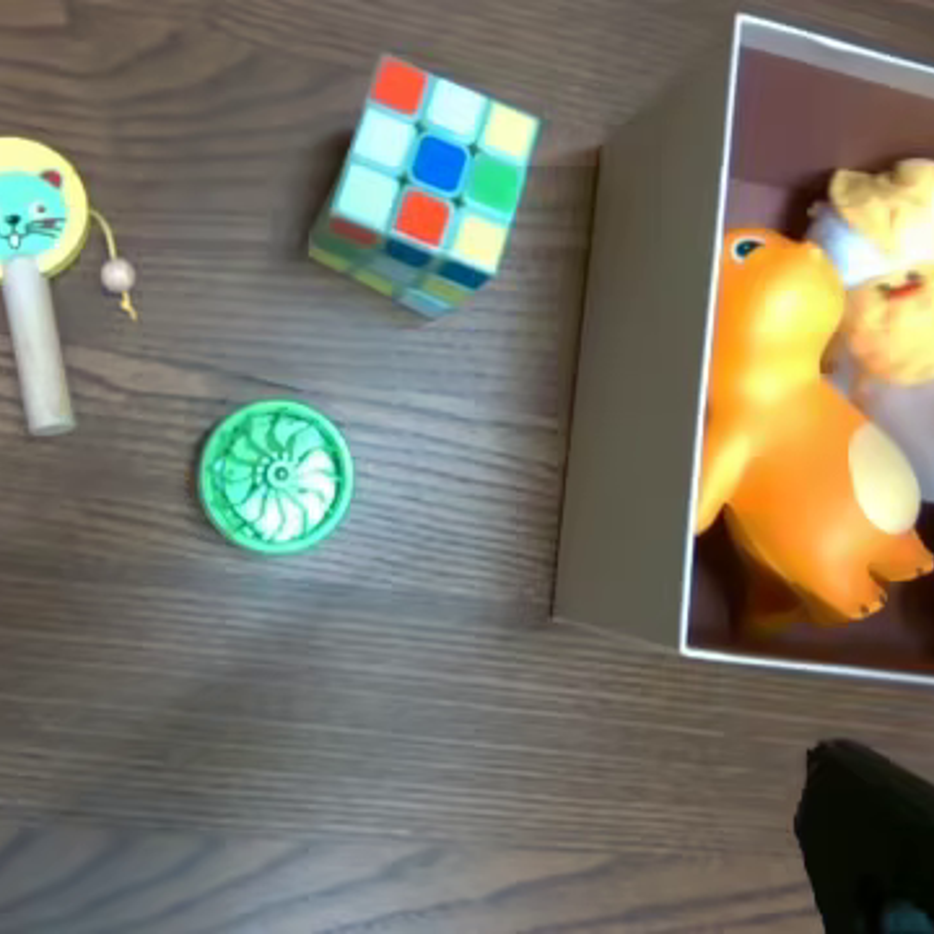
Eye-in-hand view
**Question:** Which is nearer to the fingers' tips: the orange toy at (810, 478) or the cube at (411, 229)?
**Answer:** cube

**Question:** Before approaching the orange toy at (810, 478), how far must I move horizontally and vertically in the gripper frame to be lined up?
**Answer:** right 0.138 m / down 0.053 m

